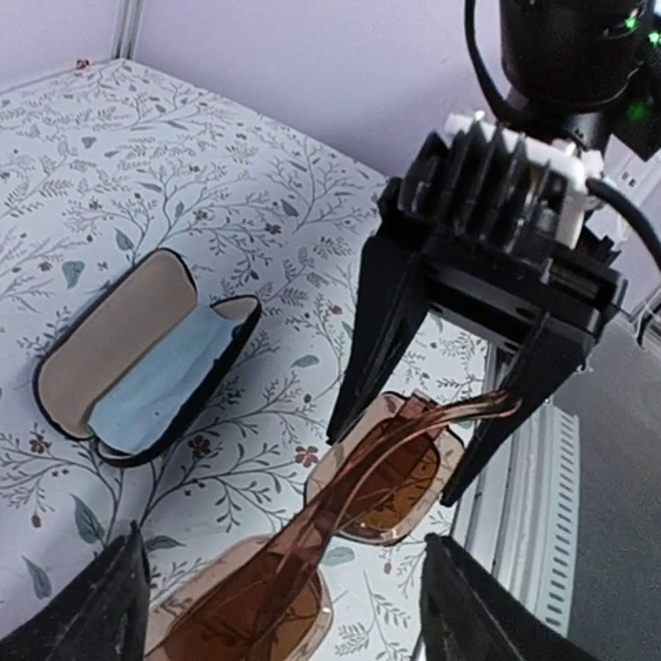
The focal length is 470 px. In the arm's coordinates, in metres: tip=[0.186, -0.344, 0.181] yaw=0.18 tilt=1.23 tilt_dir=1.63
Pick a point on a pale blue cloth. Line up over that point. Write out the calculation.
Pale blue cloth: pixel (131, 416)
Spot straight below the gripper: (244, 591)
Offset right in the picture ≈ -0.046 m
Offset up in the picture ≈ 0.119 m
Picture right, in the arm's axes = (cos(yaw), sin(yaw)) = (cos(0.18), sin(0.18)) = (0.984, 0.179)
Picture up, in the arm's axes = (-sin(yaw), cos(yaw)) = (-0.179, 0.984)
Move = offset right × picture right + offset up × picture up = -0.046 × (0.984, 0.179) + 0.119 × (-0.179, 0.984) = (-0.067, 0.109) m
New position = tip + move = (0.186, -0.344) + (-0.067, 0.109) = (0.119, -0.235) m
Distance to move = √((-0.067)² + 0.109²) = 0.128 m
Lined up to begin with (within 0.02 m)? 0.128 ≥ 0.02, so no
